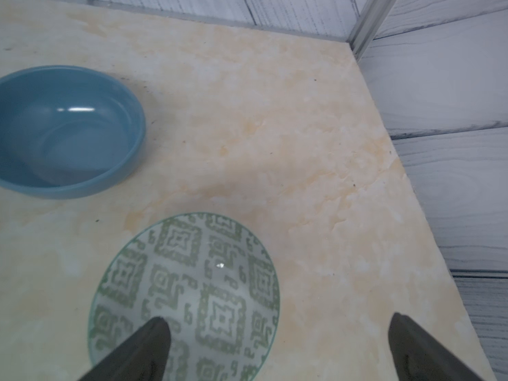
aligned with the patterned bowl at [192, 273] within 2 inches? Answer yes or no.
No.
tell me up or down in the wrist image to point at the smooth blue bowl at [53, 125]
up
Distance of the smooth blue bowl at [53, 125] from the lens (inches)? Leave out the unit.
8.4
How far sideways must you move the gripper to be aligned with the smooth blue bowl at [53, 125] (inches)? Leave out the unit. Positive means left.
8.4
